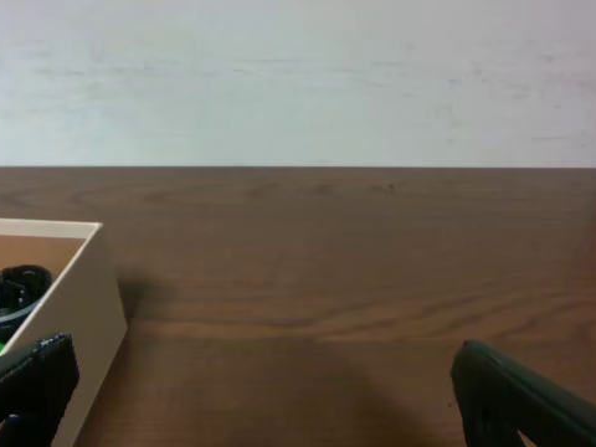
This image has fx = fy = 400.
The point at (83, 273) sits 9.5 inches from the camera.
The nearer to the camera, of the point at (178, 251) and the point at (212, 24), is the point at (178, 251).
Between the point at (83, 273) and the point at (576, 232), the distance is 20.1 inches.
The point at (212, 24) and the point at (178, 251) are 11.9 inches apart.
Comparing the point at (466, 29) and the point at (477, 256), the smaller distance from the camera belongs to the point at (477, 256).
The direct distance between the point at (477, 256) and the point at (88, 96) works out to 20.9 inches.
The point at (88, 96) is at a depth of 21.1 inches.
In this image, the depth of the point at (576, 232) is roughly 19.1 inches.
